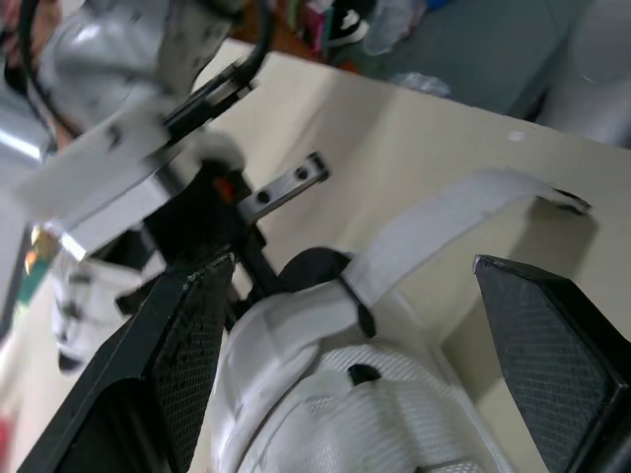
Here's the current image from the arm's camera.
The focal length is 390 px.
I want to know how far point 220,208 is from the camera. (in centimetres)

~15.4 cm

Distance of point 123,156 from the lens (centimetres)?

~10.2 cm

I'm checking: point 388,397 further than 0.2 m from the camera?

no

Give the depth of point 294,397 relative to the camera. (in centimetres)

~10.9 cm

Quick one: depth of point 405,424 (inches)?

~3.9 in

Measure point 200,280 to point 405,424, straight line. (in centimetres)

~6.4 cm

